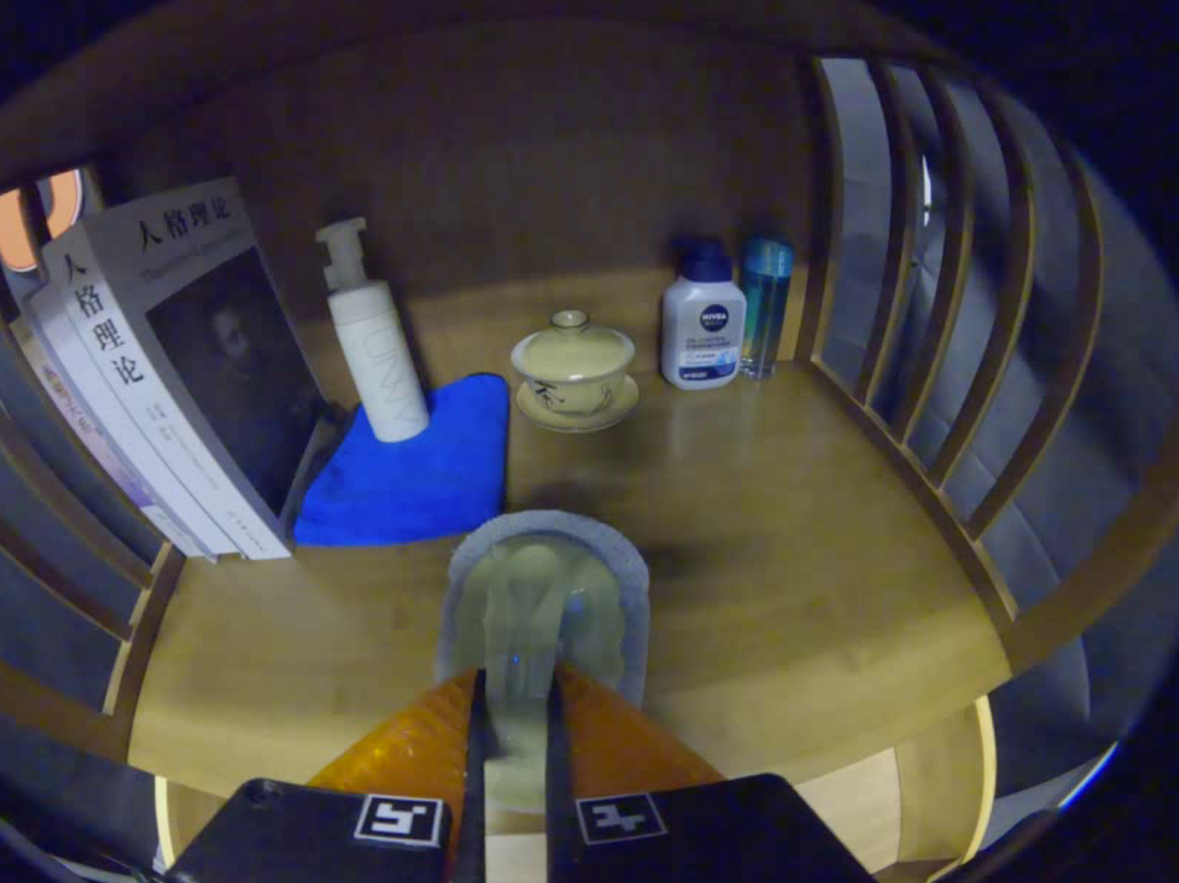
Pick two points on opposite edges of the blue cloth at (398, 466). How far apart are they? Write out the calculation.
Physical size ~ 13.2 cm
Endpoints: (314, 482), (505, 447)
Apparent size = sqrt((505 - 314)**2 + (482 - 447)**2) = 194 px
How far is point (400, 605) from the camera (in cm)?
24.5
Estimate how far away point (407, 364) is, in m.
0.322
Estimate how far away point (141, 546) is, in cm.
25.0
